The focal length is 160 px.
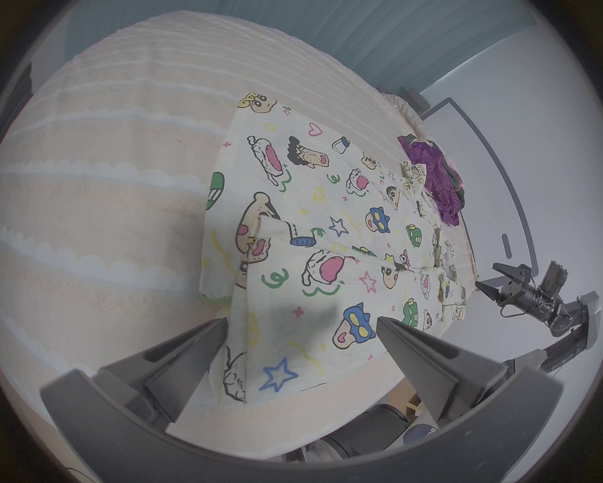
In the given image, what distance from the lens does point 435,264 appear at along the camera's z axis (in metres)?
0.324

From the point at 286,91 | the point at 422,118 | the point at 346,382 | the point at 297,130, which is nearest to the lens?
the point at 346,382

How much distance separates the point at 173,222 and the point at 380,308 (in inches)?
8.73

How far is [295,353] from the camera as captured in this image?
0.108 meters

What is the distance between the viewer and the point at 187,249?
0.334 feet

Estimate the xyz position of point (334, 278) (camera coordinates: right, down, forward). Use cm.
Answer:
(3.2, 3.5, 15.2)

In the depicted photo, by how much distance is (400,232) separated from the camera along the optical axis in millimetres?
255

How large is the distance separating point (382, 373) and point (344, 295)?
124 millimetres

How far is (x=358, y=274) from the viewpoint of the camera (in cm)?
17.1

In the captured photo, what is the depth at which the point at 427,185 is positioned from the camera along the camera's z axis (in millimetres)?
474

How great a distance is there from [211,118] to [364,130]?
35.1 cm

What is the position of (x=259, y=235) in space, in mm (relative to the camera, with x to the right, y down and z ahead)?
(-33, -5, 128)

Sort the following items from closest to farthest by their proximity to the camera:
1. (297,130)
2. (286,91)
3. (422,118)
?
(297,130) < (286,91) < (422,118)

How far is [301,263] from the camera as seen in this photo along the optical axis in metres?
0.140

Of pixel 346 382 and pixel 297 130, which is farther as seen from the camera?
pixel 297 130

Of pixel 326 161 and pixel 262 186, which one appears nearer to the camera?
pixel 262 186

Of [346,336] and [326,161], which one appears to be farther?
[326,161]

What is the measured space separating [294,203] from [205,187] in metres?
0.083

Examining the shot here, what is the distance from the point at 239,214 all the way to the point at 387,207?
23.1 centimetres

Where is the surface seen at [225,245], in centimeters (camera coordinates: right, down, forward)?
(-5.4, 0.3, 11.3)

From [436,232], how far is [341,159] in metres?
0.375

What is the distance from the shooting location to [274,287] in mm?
120

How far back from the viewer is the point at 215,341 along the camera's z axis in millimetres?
75
